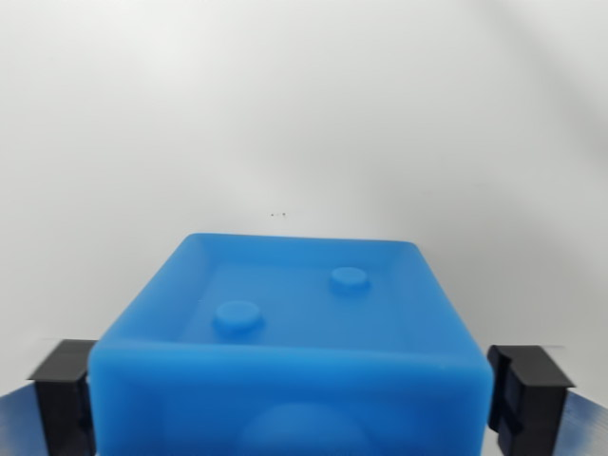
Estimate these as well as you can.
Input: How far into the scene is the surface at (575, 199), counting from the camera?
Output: ~10.7 cm
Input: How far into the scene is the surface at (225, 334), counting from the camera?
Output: ~7.3 cm
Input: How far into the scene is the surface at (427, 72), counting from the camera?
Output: ~9.9 cm
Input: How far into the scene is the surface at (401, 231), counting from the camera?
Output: ~10.9 cm
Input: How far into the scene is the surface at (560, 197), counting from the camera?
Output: ~10.7 cm
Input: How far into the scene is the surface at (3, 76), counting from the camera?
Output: ~9.9 cm
